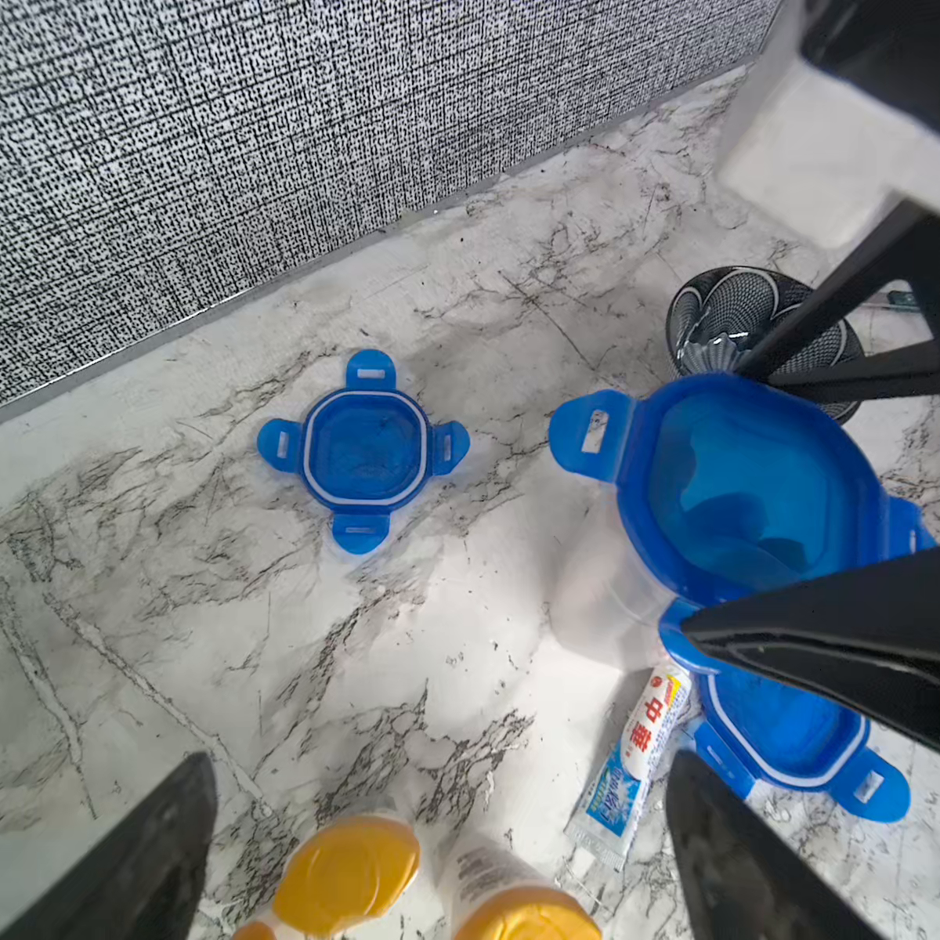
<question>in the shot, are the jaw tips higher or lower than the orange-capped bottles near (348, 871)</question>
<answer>Higher</answer>
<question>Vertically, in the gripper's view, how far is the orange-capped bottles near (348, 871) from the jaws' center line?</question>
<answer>Down 6.8 cm</answer>
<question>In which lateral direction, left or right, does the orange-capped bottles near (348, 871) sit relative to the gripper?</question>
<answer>Left</answer>
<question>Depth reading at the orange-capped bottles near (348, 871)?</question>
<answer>14.5 cm</answer>
